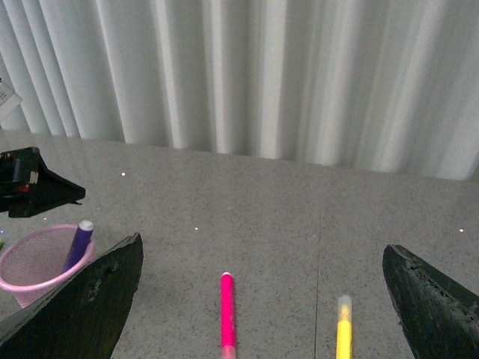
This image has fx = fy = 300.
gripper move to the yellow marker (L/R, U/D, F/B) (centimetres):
right by 11.6 / down by 22.9 / forward by 15.5
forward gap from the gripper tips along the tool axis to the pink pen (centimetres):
11.5
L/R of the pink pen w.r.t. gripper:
left
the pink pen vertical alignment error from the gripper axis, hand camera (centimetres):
down by 22.9
